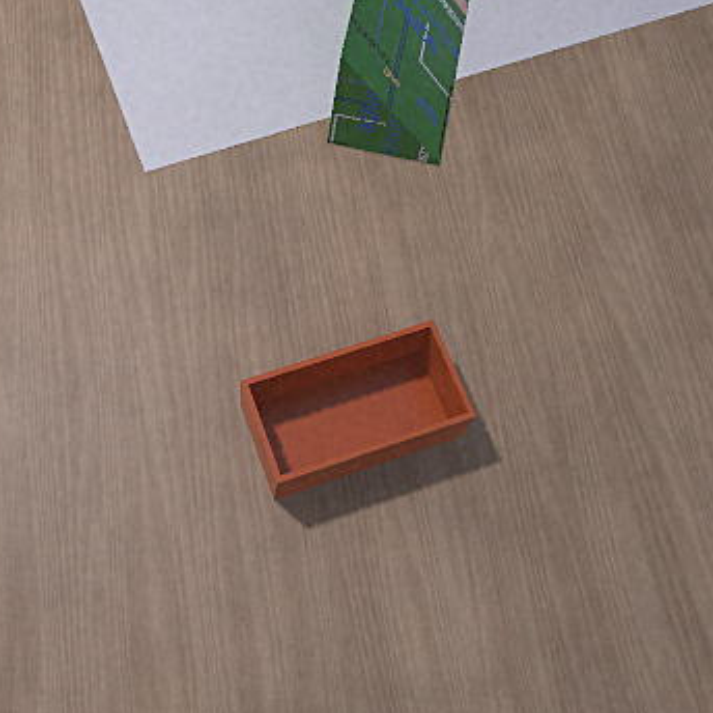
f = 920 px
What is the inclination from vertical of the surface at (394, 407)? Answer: around 90 degrees
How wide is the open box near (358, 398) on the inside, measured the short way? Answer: around 4 cm
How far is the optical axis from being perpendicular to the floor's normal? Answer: around 68 degrees
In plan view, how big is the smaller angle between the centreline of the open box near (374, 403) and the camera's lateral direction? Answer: around 21 degrees
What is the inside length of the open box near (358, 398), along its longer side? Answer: around 8 cm
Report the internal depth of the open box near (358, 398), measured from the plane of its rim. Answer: around 3 cm
